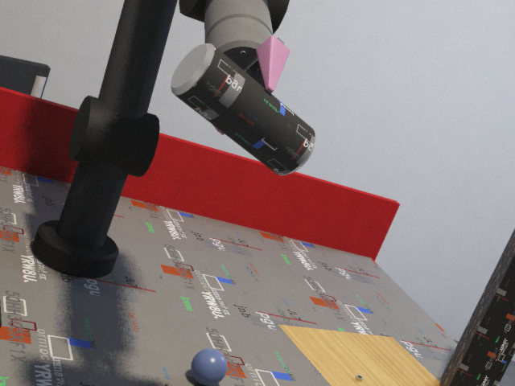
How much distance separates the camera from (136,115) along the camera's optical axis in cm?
106.1

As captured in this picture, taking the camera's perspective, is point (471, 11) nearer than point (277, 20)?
No

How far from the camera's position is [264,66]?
70.2cm

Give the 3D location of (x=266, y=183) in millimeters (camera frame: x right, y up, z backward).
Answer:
(18, 18, -1555)

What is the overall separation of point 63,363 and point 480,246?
3130 millimetres

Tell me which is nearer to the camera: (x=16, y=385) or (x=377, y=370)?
(x=16, y=385)

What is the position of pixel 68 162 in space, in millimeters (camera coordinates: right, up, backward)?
(-335, 54, -1415)

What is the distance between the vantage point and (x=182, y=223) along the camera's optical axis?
145.0 centimetres

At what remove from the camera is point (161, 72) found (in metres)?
3.51

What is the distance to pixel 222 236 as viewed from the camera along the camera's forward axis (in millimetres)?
1467

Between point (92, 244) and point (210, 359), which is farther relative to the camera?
point (92, 244)

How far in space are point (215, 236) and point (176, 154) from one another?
169mm

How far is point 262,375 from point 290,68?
2.62m

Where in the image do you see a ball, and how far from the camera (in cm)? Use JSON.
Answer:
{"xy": [208, 367], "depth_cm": 91.7}

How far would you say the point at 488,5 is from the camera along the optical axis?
3.44 metres

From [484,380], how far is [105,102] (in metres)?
0.61

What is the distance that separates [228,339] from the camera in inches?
42.35

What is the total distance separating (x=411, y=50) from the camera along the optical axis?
3491mm
